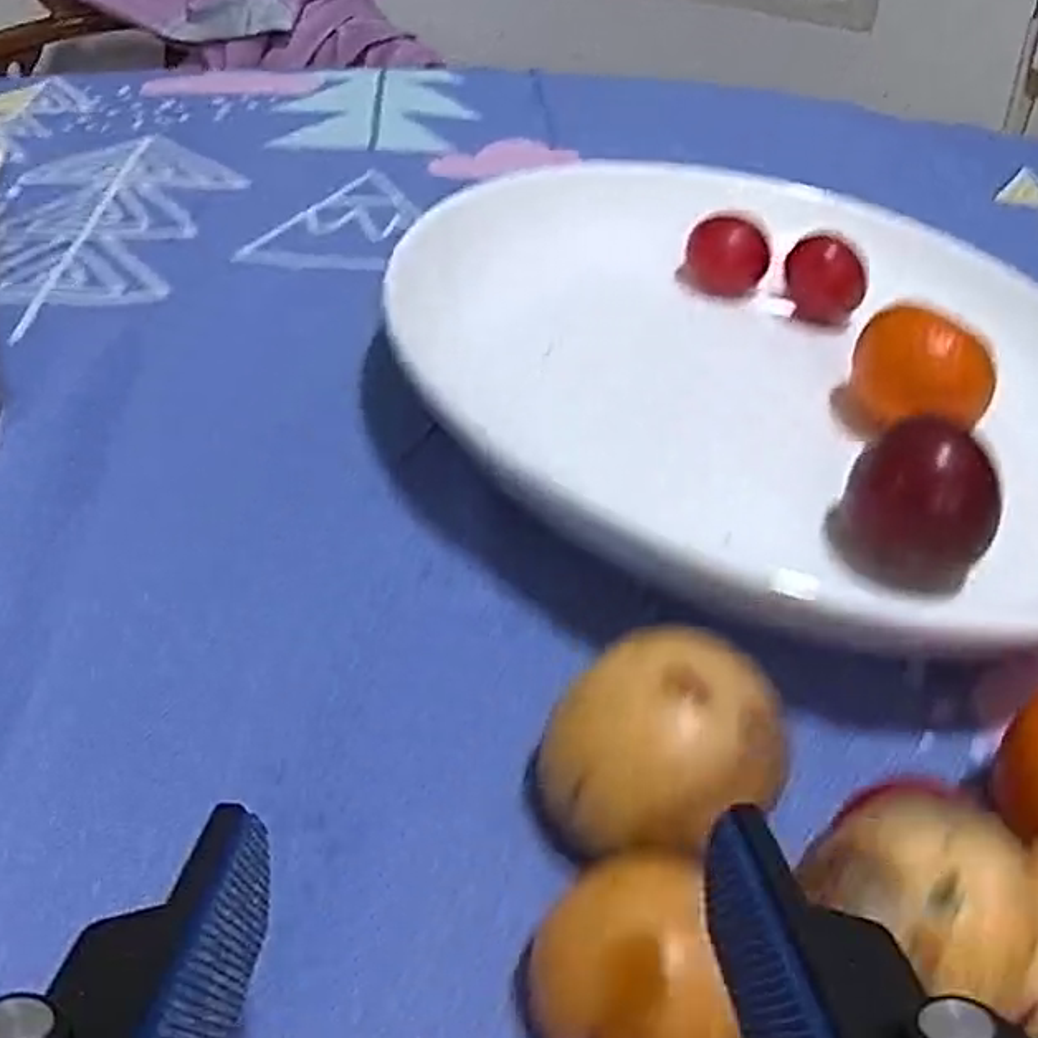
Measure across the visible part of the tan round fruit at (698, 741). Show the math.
Physical span ≈ 4.4 cm
Endpoints: (542, 741), (785, 741)
Apparent span = 785 − 542 = 243 px
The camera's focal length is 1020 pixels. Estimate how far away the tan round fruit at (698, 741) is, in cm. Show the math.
Distance from the camera = focal length × physical span ÷ apparent span = 1020 × 4.4 ÷ 243 = 18.5 cm
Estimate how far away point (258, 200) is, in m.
0.392
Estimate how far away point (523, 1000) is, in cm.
16.3
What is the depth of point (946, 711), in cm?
22.3
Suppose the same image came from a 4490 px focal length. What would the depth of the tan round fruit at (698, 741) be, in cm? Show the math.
Distance from the camera = focal length × physical span ÷ apparent span = 4490 × 4.4 ÷ 243 = 81.3 cm
